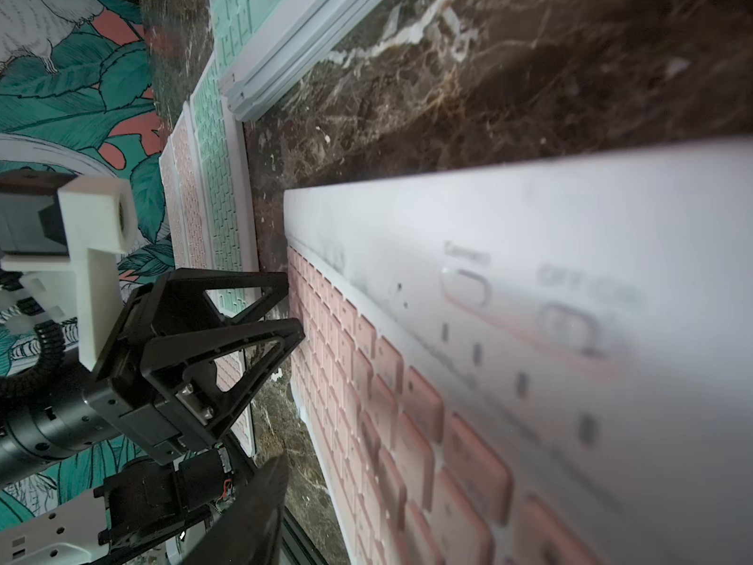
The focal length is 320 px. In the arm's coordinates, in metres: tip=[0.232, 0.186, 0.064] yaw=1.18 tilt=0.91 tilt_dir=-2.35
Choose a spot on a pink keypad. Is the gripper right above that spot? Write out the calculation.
Pink keypad: at (461, 532)
Spot straight below the gripper: (405, 455)
Offset right in the picture ≈ 0.025 m
Offset up in the picture ≈ -0.003 m
Picture right, in the arm's axes = (cos(yaw), sin(yaw)) = (cos(1.18), sin(1.18)) = (0.381, 0.925)
Picture up, in the arm's axes = (-sin(yaw), cos(yaw)) = (-0.925, 0.381)
Move = offset right × picture right + offset up × picture up = 0.025 × (0.381, 0.925) + (-0.003) × (-0.925, 0.381) = (0.012, 0.022) m
Target = tip + move = (0.232, 0.186) + (0.012, 0.022) = (0.244, 0.208) m
Length of the move = √(0.012² + 0.022²) = 0.025 m
Lined up (within 0.02 m)? 0.025 ≥ 0.02, so no
